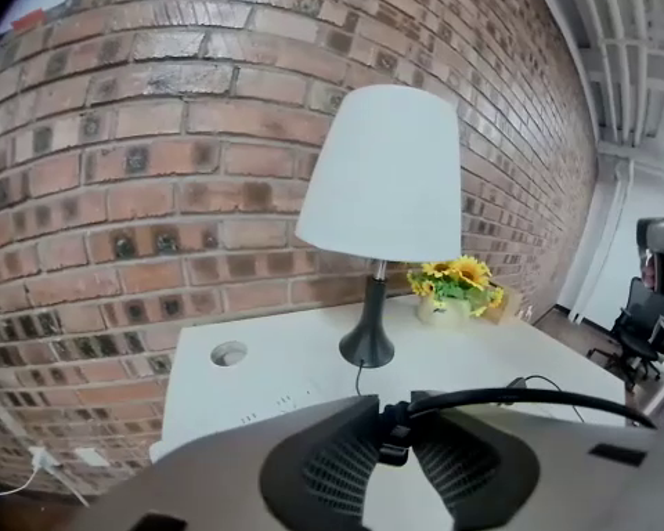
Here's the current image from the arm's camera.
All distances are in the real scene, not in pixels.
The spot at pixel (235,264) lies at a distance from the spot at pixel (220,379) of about 19.1 centimetres.
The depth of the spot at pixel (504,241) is 69.5 centimetres.
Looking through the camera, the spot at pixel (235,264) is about 37.6 centimetres away.
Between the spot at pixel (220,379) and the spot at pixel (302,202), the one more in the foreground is the spot at pixel (220,379).
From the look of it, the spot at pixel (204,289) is 36.6 centimetres from the camera.
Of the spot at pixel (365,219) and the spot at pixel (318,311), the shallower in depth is the spot at pixel (365,219).
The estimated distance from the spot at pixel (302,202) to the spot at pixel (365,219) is 22.9 centimetres.
